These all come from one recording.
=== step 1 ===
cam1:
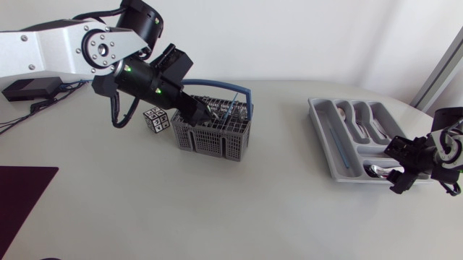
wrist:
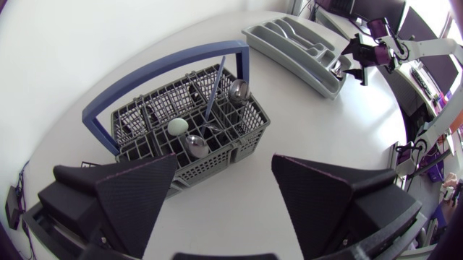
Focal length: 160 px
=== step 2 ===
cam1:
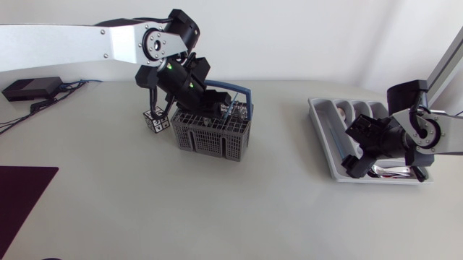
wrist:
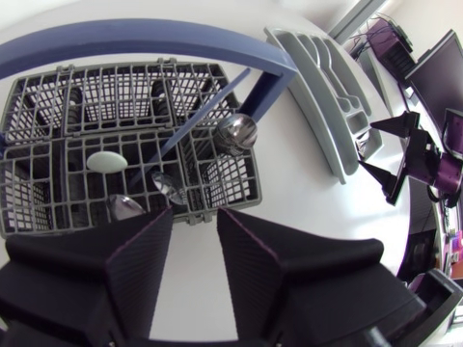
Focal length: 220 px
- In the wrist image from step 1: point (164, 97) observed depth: 25.4 cm
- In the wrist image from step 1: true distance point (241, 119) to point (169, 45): 46.9 cm
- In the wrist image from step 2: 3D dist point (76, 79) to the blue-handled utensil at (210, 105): 13.5 cm
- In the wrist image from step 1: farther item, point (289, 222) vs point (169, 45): point (169, 45)
